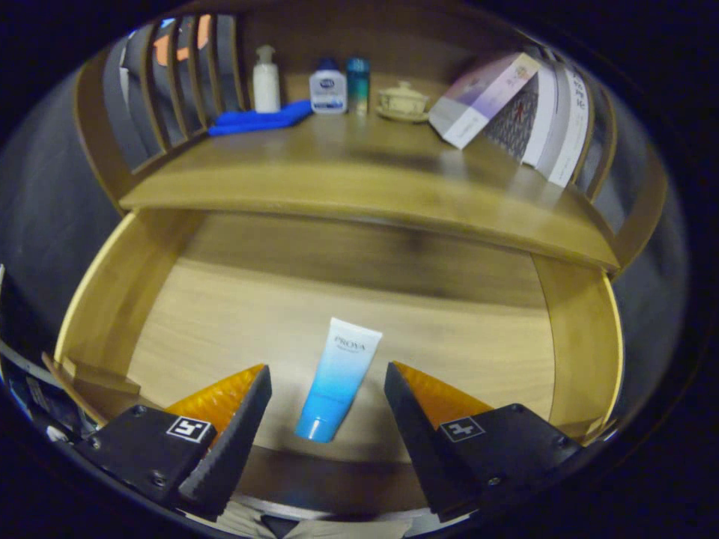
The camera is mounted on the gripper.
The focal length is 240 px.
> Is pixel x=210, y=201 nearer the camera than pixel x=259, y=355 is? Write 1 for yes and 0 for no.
1
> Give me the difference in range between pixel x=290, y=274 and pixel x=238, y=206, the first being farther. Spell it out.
ten centimetres
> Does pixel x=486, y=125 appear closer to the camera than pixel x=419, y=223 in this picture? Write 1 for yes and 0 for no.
0
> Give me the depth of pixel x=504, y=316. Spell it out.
twenty-three centimetres
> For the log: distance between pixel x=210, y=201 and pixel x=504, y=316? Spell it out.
thirty-one centimetres
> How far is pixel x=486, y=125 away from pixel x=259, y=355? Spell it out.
fifty-three centimetres
